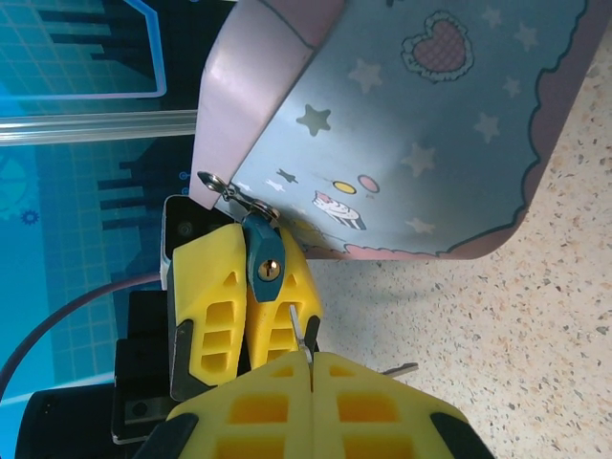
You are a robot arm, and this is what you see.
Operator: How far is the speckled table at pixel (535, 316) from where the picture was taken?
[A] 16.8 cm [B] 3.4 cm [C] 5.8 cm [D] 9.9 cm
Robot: A
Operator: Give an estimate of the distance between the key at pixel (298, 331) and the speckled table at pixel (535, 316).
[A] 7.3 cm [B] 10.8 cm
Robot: B
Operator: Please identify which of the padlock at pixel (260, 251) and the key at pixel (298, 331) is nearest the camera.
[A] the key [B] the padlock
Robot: B
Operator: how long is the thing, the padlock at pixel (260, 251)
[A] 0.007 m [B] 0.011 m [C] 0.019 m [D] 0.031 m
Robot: D
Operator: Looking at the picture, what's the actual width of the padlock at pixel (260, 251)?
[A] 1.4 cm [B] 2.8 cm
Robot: A
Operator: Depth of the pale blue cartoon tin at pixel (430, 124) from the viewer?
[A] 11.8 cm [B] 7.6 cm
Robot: B
